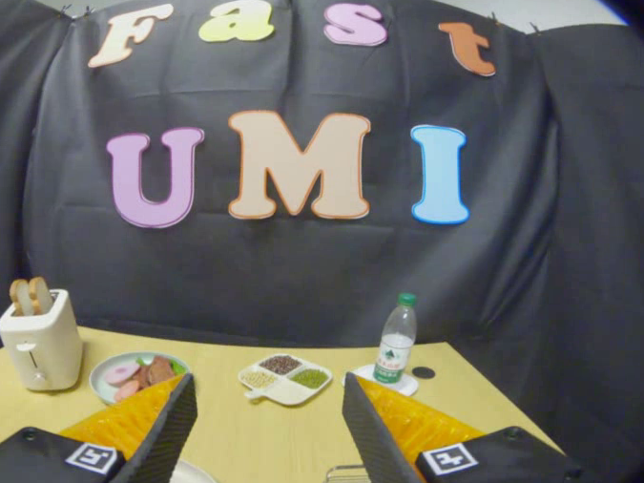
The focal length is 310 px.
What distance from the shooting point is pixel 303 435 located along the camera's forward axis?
1.314 feet

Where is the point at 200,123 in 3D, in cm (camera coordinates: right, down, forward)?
(-29.8, -35.4, 70.8)

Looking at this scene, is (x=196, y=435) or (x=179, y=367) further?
(x=179, y=367)

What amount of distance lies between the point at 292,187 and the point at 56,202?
2.323ft

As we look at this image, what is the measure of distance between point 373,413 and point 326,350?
2.104ft

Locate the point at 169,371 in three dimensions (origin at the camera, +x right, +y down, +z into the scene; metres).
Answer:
(-0.287, 0.285, 0.497)

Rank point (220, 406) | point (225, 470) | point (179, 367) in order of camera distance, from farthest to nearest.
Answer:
point (179, 367)
point (220, 406)
point (225, 470)

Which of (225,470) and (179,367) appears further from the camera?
(179,367)

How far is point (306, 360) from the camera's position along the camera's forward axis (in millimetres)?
649

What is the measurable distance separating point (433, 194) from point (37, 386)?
102.3 cm

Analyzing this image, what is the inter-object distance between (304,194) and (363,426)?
0.69 m

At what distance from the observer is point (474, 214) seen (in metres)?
0.76

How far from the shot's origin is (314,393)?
1.701ft

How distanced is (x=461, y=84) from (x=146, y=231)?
1010 mm

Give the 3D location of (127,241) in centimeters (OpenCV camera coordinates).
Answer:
(-51.6, -0.7, 72.1)

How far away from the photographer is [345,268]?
778 mm

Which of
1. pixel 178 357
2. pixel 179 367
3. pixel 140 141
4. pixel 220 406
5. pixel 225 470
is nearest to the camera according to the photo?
pixel 225 470

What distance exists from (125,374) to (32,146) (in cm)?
87.0

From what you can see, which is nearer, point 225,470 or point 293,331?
point 225,470

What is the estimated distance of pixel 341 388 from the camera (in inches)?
21.31

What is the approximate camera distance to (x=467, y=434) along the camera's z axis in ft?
0.26

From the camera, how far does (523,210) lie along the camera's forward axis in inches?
28.96

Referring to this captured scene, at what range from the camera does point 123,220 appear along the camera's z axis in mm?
714
